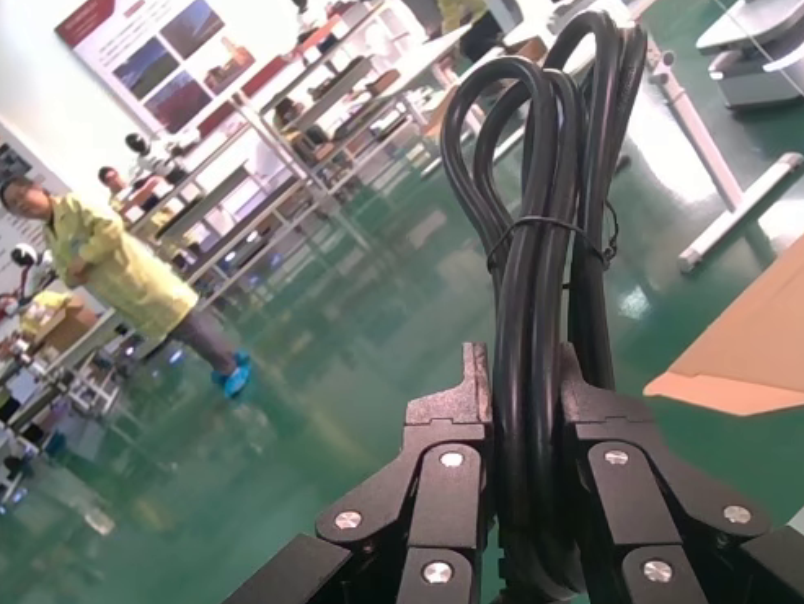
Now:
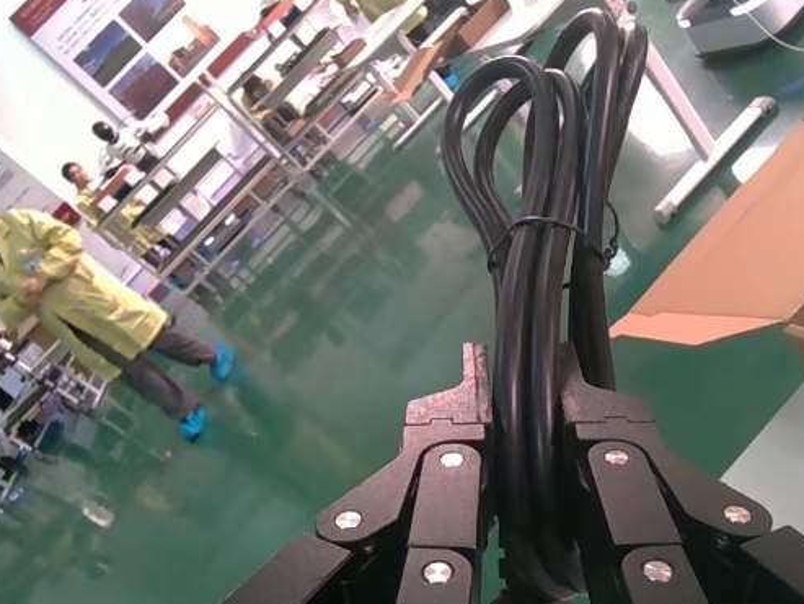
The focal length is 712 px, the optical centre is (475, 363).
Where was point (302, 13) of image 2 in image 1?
[338, 41]
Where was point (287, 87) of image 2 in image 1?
[318, 111]
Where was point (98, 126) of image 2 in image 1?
[131, 138]
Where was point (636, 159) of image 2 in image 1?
[662, 205]
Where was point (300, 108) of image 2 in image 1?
[329, 132]
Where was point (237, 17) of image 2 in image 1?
[273, 40]
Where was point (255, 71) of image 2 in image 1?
[288, 93]
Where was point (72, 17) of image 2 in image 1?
[115, 31]
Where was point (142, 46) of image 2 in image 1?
[180, 63]
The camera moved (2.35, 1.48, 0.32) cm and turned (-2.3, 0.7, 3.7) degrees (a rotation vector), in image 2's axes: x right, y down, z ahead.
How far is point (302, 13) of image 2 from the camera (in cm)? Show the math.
In image 1: (338, 41)
Lens distortion: small
With the camera's turn undone = (338, 41) rotated by (2.3, -0.7, -3.7) degrees = (304, 15)
Shift in x = 304 − 302 = 2 px, too small to triangulate
Depth ≈ 563.8 cm
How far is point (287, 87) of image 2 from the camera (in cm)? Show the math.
In image 1: (318, 111)
Lens distortion: small
With the camera's turn undone = (318, 111) rotated by (2.3, -0.7, -3.7) degrees = (289, 89)
Shift in x = 289 − 287 = 2 px, too small to triangulate
Depth ≈ 561.7 cm
